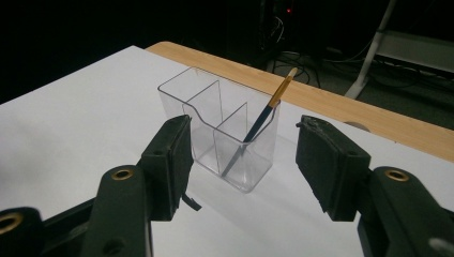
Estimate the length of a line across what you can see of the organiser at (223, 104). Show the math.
Real size ≈ 15.2 cm
Opposite edges: (162, 84), (273, 154)
Apparent size = √((273 − 162)² + (154 − 84)²) = 131 px
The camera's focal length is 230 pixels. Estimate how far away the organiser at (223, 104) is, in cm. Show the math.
Distance = focal length × real size / apparent size = 230 × 15.2 / 131 = 26.7 cm
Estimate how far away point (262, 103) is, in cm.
24.9
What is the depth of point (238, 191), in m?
0.274
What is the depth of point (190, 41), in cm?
154.3
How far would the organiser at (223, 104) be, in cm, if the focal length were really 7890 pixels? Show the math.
Distance = focal length × real size / apparent size = 7890 × 15.2 / 131 = 915.5 cm
